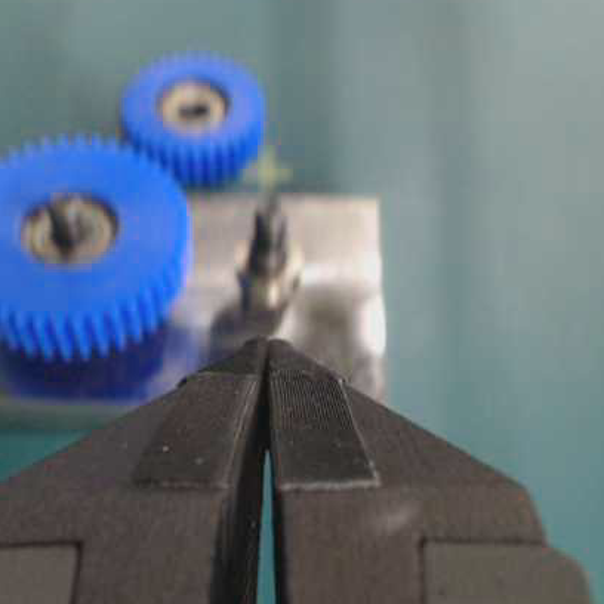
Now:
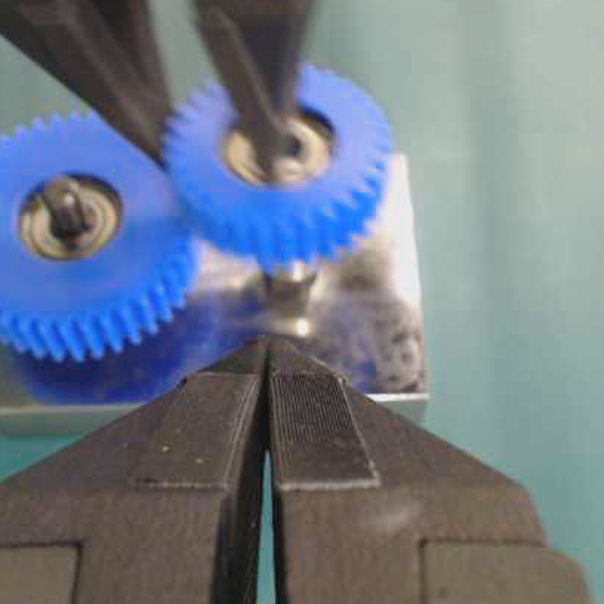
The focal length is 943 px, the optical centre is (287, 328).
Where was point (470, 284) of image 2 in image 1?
[429, 320]
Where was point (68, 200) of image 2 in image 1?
[71, 211]
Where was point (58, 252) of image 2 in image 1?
[56, 257]
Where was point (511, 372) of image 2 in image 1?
[463, 401]
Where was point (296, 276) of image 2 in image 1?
[272, 297]
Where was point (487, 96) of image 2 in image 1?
[454, 153]
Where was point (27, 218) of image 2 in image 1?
[29, 225]
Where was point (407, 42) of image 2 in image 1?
[384, 98]
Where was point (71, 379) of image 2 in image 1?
[58, 378]
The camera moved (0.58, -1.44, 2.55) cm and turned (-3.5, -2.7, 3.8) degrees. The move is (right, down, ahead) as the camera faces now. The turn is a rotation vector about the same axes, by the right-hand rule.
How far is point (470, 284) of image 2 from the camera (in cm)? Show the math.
Same point in image 1: (429, 320)
Lens distortion: small
With the camera's turn undone = (429, 320) rotated by (3.5, 2.7, -3.8) degrees = (472, 251)
Shift in y = 251 - 284 = -33 px
Pixels from centre = 251 - 328 = -77 px
Depth = (focal length · move down - pixels from centre · move ahead) / shift = (943 · (-1.44) - (-77) · 2.55) / (-33) = (-1357.92 - (-196.35)) / (-33) = -1161.57 / (-33) = 35.2 cm
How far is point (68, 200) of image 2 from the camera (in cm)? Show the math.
Same point in image 1: (71, 211)
Lens distortion: small
With the camera's turn undone = (71, 211) rotated by (3.5, 2.7, -3.8) degrees = (106, 167)
Shift in x = 106 - 68 = 38 px
Pixels from centre = 106 - 287 = -181 px
Depth = (focal length · move right - pixels from centre · move ahead) / shift = (943 · 0.58 - (-181) · 2.55) / 38 = (546.94 - (-461.55)) / 38 = 1008.49 / 38 = 26.5 cm
